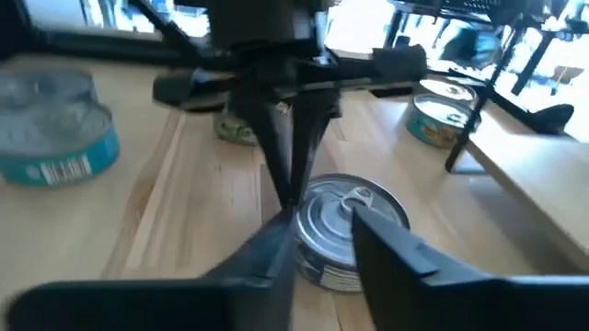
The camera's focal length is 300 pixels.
How far does the blue-labelled tin at (x=60, y=148) sit from the gripper fingertips?
A. 0.223 m
B. 0.345 m
C. 0.144 m
A. 0.223 m

